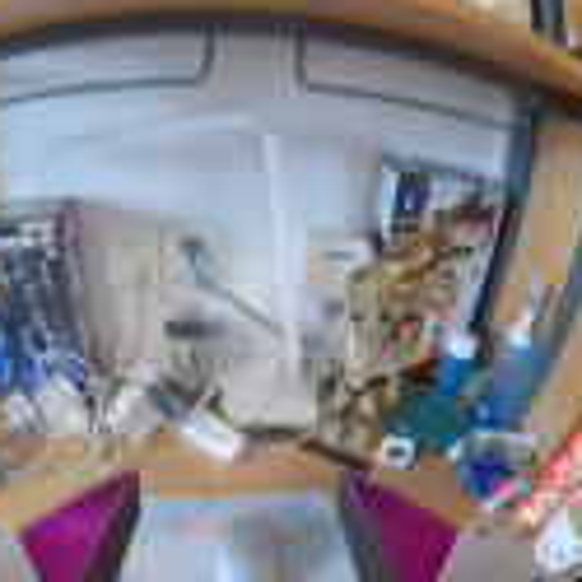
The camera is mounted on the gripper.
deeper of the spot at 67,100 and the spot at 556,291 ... spot at 556,291
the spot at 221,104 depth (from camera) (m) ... 0.47
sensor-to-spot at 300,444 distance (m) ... 0.54
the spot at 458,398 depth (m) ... 0.64
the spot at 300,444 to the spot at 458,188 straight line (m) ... 0.41
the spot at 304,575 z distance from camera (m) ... 0.37
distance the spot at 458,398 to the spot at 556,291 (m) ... 0.25
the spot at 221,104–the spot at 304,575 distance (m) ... 0.56
